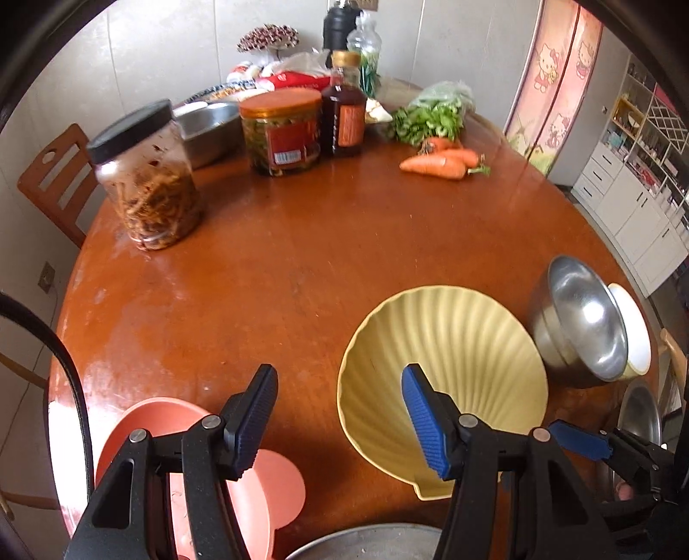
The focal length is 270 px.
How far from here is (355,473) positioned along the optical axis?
0.14 m

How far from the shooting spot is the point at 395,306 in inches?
6.93

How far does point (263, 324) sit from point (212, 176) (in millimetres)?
243

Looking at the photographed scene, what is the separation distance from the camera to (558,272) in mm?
165

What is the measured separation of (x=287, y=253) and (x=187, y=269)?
9.8 centimetres

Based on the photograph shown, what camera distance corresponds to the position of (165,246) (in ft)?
0.74

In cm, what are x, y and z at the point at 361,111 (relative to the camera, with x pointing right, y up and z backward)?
(2.4, 23.8, -27.0)

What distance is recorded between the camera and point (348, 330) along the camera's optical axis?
0.19m

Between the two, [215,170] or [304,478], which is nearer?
[304,478]

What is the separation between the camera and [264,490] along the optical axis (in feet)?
0.36

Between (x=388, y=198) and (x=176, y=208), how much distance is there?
0.741 ft

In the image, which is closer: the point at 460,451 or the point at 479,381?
the point at 460,451

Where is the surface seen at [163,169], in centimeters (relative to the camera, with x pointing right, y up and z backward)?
(-15.9, 11.8, -17.4)

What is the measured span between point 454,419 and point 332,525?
0.387 ft

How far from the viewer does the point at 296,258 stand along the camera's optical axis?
22.6 cm

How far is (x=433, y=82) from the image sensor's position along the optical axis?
33.38 inches

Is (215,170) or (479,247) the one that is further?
(215,170)
